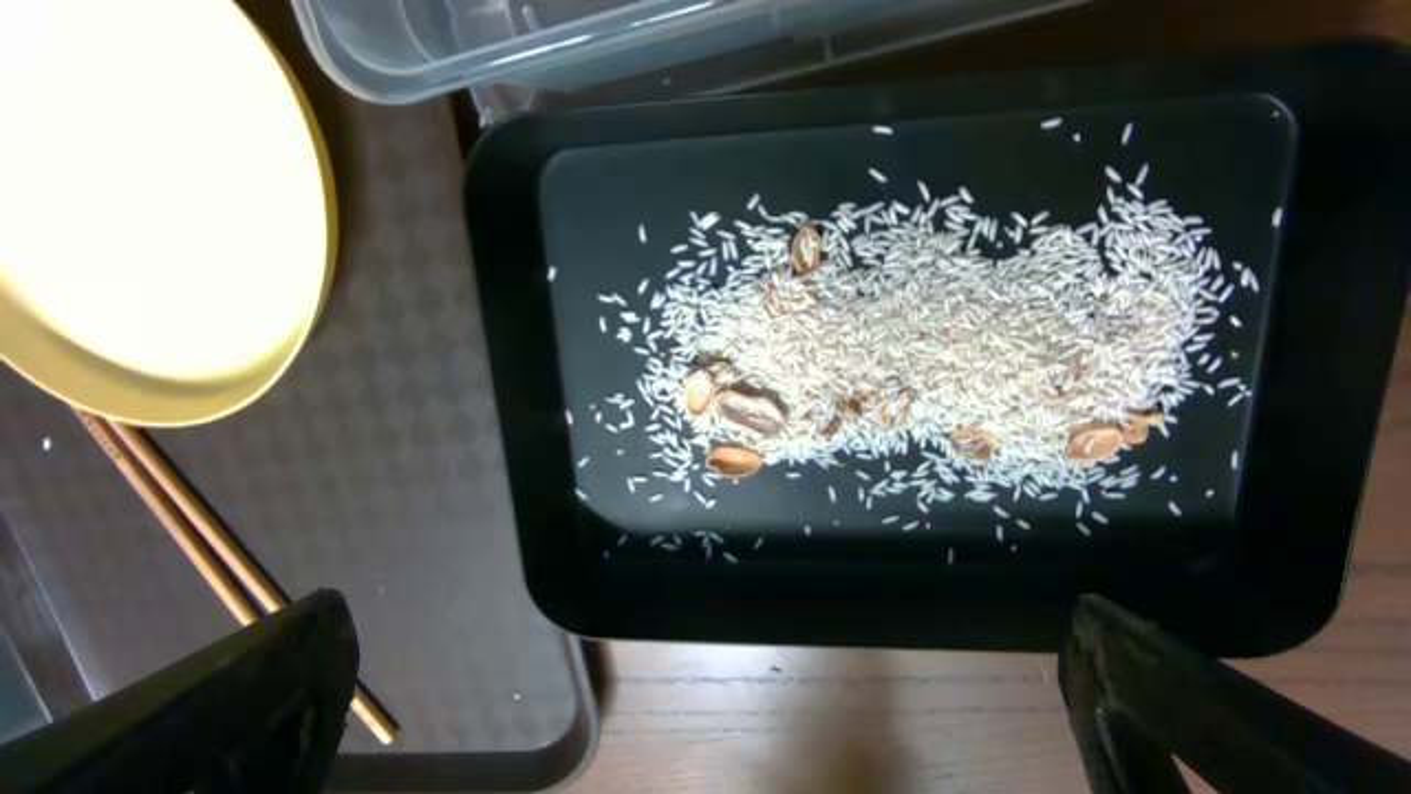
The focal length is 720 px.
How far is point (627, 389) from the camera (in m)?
0.28
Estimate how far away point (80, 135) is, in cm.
27.8
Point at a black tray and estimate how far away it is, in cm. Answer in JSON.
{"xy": [1226, 572], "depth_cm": 25.8}
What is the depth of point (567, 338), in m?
0.28
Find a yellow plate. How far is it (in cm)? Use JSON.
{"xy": [168, 217], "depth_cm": 28.3}
